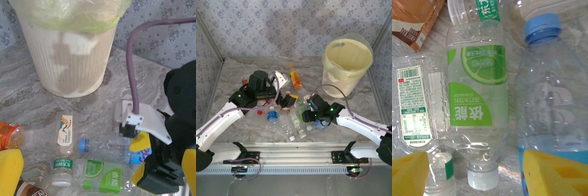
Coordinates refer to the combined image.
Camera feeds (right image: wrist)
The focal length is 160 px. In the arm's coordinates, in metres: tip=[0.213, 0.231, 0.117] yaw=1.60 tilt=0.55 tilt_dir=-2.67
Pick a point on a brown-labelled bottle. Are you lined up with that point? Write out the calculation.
Brown-labelled bottle: at (404, 18)
Going straight down, the gripper lands at: (489, 140)
Error right in the image ≈ -0.082 m
Error up in the image ≈ 0.120 m
Image right, in the arm's axes = (cos(yaw), sin(yaw)) = (cos(1.60), sin(1.60)) = (-0.029, 1.000)
Image up, in the arm's axes = (-sin(yaw), cos(yaw)) = (-1.000, -0.029)
Move = error right · image right + error up · image up = -0.082 · (-0.029, 1.000) + 0.120 · (-1.000, -0.029) = (-0.118, -0.085) m
Goal = tip + move = (0.213, 0.231) + (-0.118, -0.085) = (0.095, 0.146) m
Length of the move = √((-0.118)² + (-0.085)²) = 0.145 m
Lined up (within 0.02 m)? 0.145 ≥ 0.02, so no
